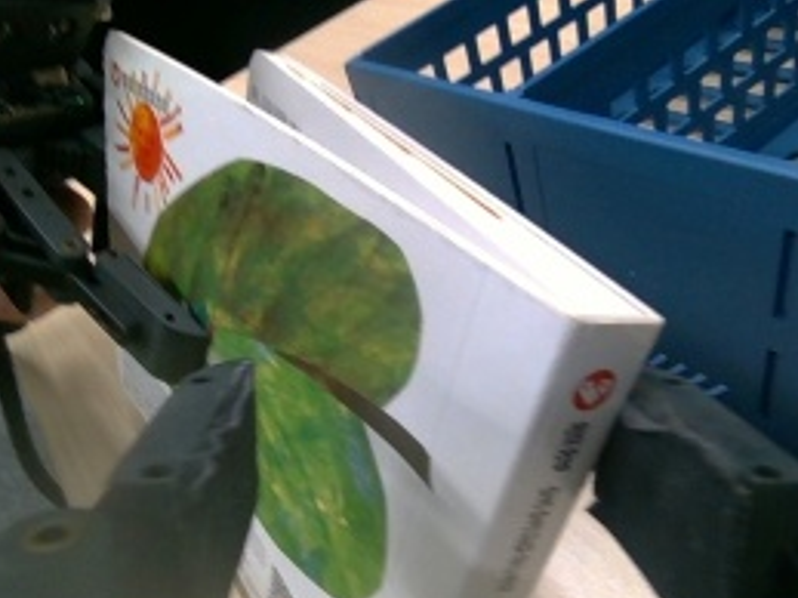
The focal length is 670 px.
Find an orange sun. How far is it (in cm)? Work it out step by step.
Pixel: (149, 127)
Opposite edges: (147, 106), (147, 208)
Size in the image = 208 - 106 = 102 px
Physical size: about 3.0 cm
Distance from the camera = focal length * physical size / size in the image = 670 * 3.0 / 102 = 19.7 cm
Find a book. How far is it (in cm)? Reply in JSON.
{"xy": [445, 343], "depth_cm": 8.8}
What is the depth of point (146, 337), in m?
0.187
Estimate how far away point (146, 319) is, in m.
0.184
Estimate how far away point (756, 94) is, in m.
0.263
